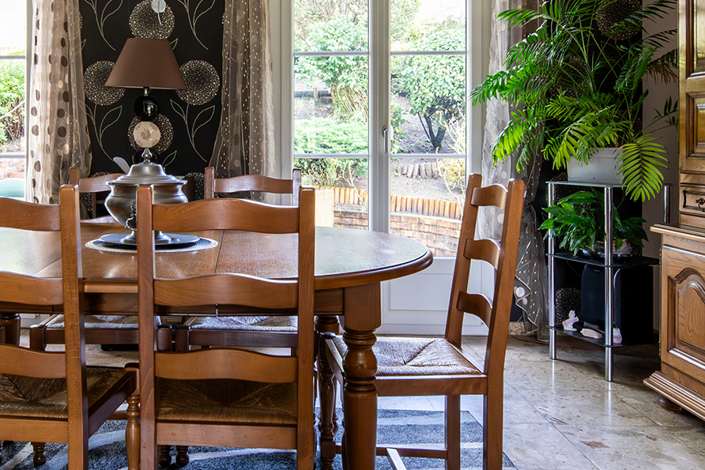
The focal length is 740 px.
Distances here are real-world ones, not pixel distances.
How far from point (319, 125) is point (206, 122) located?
0.68 m

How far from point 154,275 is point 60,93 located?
284 centimetres

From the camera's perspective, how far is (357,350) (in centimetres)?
199

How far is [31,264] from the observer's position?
1921 millimetres

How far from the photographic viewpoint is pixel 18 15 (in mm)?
4211

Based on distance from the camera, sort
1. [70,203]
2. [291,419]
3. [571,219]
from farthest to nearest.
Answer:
[571,219] > [291,419] > [70,203]

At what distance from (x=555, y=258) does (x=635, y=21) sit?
135 cm

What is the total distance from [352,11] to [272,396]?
3093 mm

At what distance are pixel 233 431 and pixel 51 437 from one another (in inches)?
16.6

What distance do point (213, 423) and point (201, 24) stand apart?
122 inches

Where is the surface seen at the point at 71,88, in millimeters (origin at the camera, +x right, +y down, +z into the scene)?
(-1650, -857, 4094)

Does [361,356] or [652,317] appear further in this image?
[652,317]

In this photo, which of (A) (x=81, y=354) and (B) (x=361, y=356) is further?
(B) (x=361, y=356)

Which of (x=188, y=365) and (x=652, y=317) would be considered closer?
(x=188, y=365)

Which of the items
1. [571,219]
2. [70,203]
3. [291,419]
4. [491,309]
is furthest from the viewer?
[571,219]

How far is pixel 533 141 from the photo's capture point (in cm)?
435

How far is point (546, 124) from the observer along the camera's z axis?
14.5 feet

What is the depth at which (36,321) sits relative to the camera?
130 inches

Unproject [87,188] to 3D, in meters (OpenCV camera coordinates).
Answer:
(-1.10, -0.19, 2.93)

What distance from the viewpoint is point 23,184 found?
13.8 feet

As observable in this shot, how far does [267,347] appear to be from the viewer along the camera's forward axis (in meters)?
2.92

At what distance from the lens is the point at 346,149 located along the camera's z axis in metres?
4.53

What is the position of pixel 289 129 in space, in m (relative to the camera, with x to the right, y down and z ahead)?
(-0.39, -0.64, 4.45)
